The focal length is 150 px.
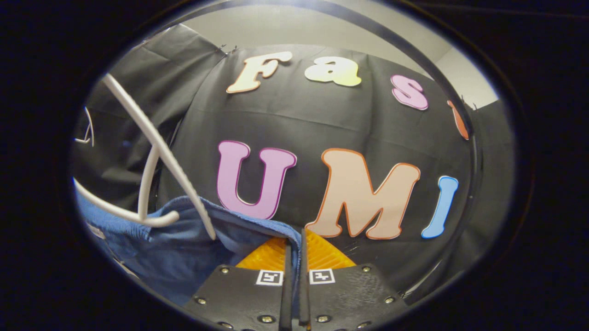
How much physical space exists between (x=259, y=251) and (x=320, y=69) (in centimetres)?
68.9

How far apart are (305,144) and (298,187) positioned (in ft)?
0.476

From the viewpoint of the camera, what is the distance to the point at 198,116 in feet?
1.688

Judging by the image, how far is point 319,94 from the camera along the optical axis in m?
0.456

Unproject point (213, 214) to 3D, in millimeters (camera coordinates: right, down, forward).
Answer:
(-72, 45, 107)

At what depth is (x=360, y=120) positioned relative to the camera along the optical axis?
1.383 feet

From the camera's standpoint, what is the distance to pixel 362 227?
0.379 m

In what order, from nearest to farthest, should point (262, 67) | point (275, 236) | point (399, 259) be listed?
point (275, 236)
point (399, 259)
point (262, 67)

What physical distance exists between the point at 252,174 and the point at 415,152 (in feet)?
1.830

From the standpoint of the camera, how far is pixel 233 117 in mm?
483

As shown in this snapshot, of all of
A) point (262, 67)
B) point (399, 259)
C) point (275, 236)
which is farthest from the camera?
point (262, 67)

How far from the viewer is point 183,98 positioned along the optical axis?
0.478 m

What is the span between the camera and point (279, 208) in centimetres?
41.0

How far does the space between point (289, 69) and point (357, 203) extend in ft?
2.134

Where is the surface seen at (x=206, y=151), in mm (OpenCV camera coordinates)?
(-336, -73, 474)

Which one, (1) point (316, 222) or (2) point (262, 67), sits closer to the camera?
(1) point (316, 222)

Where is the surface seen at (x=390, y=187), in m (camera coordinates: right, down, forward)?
(0.293, 0.064, 0.378)

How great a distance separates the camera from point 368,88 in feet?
1.435

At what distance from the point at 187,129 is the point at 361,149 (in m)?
0.712

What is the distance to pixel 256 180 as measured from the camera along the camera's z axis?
0.430 m

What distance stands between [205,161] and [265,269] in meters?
0.517

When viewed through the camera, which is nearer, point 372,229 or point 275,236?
point 275,236
